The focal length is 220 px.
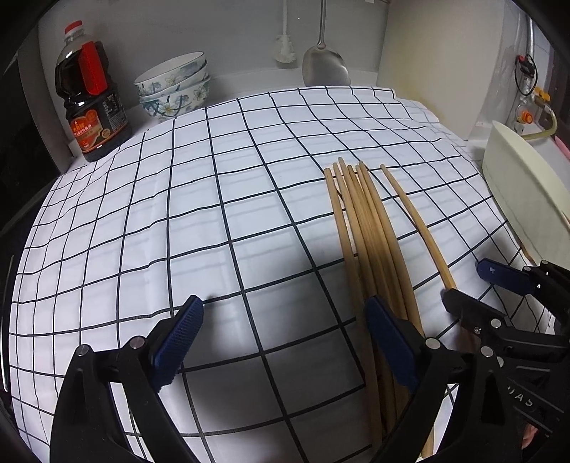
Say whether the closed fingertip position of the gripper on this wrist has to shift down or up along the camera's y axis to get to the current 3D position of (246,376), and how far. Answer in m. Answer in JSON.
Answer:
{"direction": "down", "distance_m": 0.039}

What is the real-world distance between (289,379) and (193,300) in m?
0.067

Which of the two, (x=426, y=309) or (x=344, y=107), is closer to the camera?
(x=426, y=309)

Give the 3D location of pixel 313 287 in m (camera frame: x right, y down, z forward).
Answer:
(0.017, 0.030, 0.132)

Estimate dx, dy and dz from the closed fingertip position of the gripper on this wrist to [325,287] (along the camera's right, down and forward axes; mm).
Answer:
(25, -4, 2)

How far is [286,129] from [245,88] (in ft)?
0.683

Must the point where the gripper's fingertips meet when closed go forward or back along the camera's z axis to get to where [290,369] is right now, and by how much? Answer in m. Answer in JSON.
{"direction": "back", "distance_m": 0.028}

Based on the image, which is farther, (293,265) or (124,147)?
(124,147)

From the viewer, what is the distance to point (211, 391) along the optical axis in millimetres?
93

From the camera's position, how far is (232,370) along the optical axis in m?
0.101

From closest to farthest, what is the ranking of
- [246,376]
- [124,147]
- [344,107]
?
[246,376] → [124,147] → [344,107]

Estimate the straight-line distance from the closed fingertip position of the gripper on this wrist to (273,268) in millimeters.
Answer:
19

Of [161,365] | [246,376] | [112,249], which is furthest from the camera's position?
[112,249]

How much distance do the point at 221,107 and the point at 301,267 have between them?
0.253 meters

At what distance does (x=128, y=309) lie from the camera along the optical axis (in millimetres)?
117

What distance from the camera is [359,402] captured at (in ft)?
0.294

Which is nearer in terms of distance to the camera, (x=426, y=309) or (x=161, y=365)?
(x=161, y=365)

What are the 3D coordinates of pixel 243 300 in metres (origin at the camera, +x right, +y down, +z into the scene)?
(-0.025, 0.037, 0.127)

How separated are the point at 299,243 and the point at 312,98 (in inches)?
10.05

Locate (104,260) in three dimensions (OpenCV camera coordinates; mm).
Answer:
(-154, 19, 139)

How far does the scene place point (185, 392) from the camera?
9.0cm

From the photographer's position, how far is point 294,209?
0.557 ft

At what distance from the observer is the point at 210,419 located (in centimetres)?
8.2

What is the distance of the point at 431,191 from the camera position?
0.618 feet

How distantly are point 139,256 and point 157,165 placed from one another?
0.125m

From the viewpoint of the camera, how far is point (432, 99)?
306mm

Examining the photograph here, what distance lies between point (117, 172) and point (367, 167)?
295 millimetres
